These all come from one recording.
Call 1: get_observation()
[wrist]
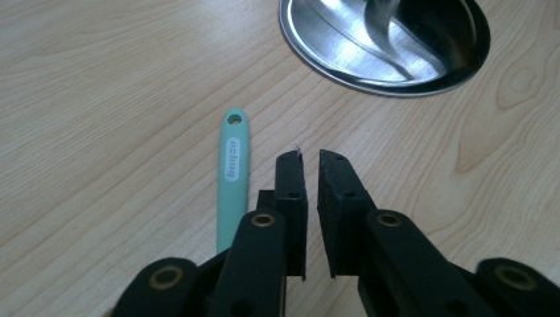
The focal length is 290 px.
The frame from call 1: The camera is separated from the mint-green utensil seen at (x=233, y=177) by 13.6cm.
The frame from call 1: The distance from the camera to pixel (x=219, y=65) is 17.9cm.
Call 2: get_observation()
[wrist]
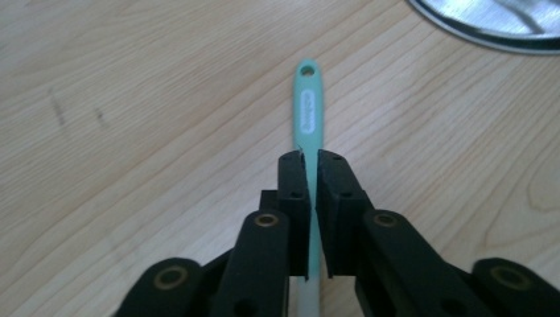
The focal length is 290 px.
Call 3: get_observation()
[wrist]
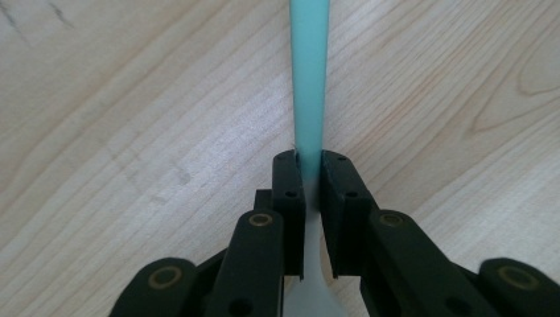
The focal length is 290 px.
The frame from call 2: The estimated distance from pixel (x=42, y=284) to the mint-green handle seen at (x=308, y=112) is 14.9cm.
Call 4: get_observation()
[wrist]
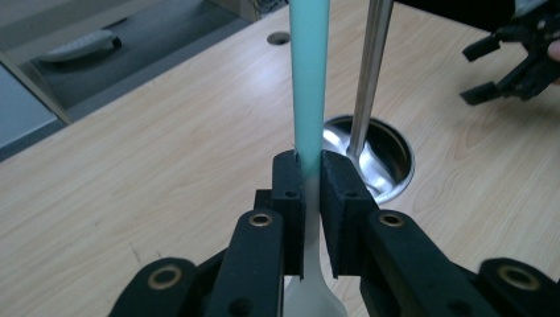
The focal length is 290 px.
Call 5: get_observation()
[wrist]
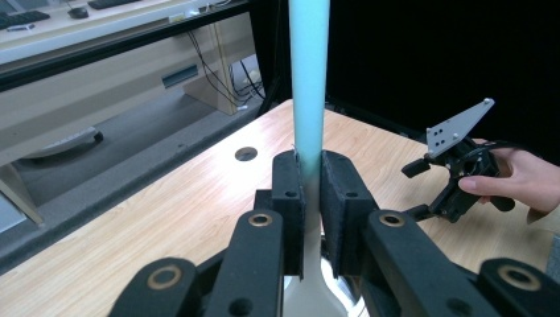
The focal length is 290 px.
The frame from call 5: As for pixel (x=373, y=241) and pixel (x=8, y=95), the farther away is pixel (x=8, y=95).
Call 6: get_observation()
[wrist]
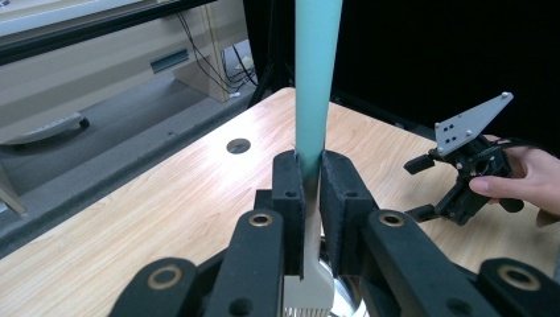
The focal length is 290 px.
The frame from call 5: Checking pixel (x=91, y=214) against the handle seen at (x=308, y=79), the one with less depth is the handle seen at (x=308, y=79).
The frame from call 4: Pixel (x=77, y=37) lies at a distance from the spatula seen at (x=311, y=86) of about 147.0cm.
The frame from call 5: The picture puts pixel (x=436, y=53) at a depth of 96.4cm.
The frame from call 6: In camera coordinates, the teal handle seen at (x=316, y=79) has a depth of 8.4cm.
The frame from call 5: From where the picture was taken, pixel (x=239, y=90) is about 194.3cm away.
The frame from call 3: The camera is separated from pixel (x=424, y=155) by 13.0cm.
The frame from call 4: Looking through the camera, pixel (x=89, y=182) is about 38.6cm away.
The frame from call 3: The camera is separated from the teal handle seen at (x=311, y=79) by 8.7cm.
